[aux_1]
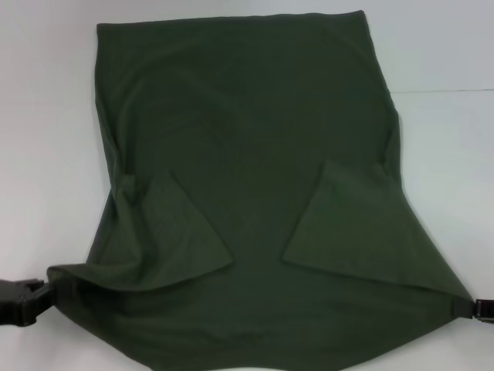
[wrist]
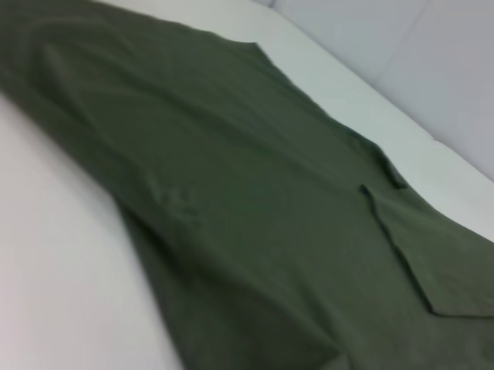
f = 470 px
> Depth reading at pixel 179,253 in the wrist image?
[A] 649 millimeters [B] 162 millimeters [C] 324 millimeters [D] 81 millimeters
[C] 324 millimeters
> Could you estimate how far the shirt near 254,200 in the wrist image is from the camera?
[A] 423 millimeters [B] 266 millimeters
[A] 423 millimeters
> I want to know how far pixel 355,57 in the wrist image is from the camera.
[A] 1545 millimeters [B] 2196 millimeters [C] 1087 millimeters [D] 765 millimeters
[C] 1087 millimeters
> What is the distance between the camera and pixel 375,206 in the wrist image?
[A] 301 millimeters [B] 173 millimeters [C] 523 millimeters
[C] 523 millimeters
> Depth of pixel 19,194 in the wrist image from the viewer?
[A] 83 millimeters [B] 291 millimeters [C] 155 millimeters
[B] 291 millimeters
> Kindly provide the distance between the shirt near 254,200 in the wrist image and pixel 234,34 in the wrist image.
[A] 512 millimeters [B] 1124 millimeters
[A] 512 millimeters
